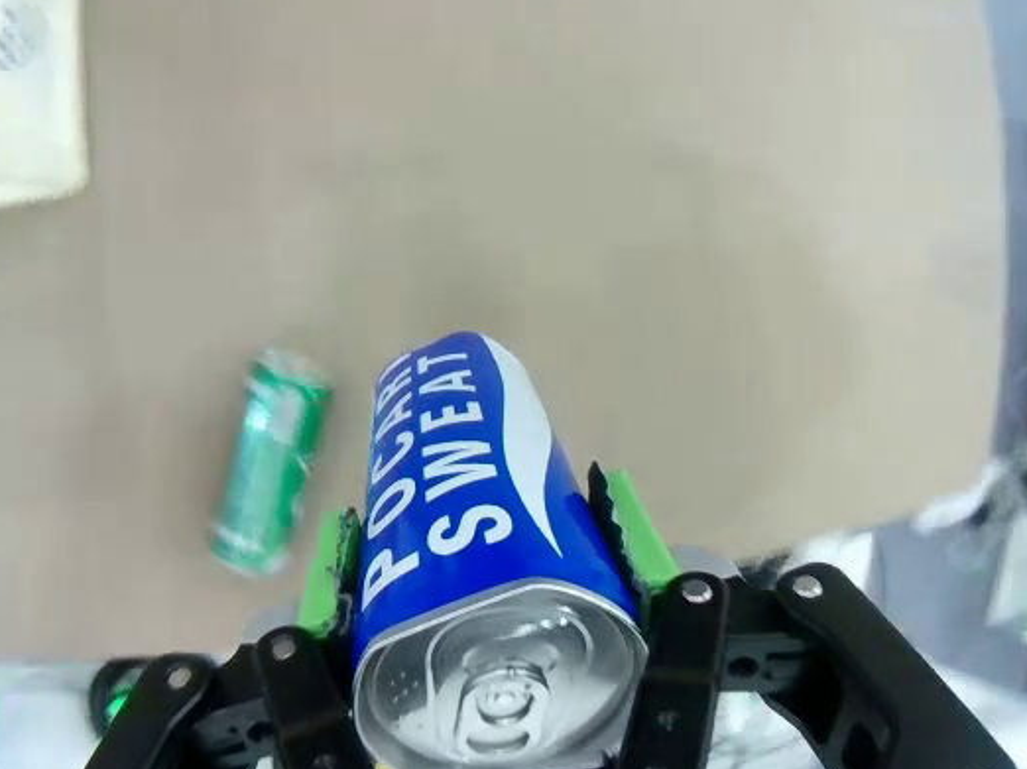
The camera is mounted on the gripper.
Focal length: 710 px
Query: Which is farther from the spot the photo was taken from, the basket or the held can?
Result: The held can
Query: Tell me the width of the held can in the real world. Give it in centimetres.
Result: 4.9 centimetres
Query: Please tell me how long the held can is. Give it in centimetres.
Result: 14.2 centimetres
